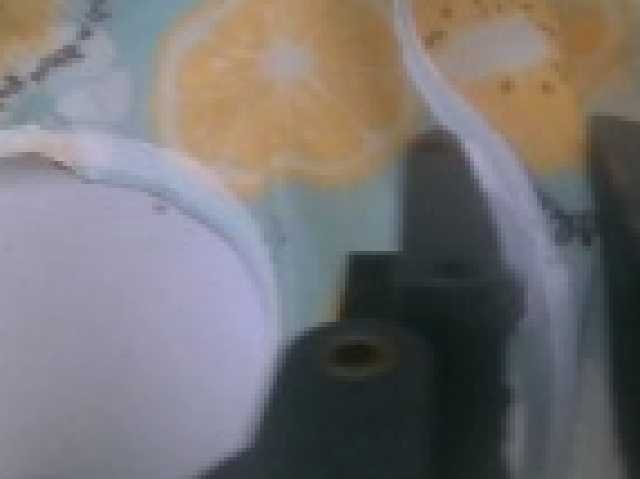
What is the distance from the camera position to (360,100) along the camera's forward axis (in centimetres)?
16.5

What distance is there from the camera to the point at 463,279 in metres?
0.077

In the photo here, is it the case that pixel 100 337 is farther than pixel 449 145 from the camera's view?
Yes

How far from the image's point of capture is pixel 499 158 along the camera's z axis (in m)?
0.101

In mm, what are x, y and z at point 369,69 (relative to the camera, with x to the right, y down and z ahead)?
(9, -30, 167)

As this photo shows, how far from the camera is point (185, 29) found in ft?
0.599

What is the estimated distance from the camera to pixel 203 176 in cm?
16.8

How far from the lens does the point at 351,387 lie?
0.224 ft

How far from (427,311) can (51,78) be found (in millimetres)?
130

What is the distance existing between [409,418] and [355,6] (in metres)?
0.121

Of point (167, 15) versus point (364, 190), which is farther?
point (167, 15)

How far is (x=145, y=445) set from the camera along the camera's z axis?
15.2 cm

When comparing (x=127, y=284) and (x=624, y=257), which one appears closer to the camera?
(x=624, y=257)

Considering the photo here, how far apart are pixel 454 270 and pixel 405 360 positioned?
1.2 centimetres

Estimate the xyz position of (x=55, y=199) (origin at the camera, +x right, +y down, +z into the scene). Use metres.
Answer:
(-0.045, -0.008, 0.177)

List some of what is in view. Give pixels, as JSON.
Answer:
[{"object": "bag", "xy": [534, 257]}]

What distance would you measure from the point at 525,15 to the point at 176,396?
0.255ft

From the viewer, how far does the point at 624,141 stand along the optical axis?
0.312 ft
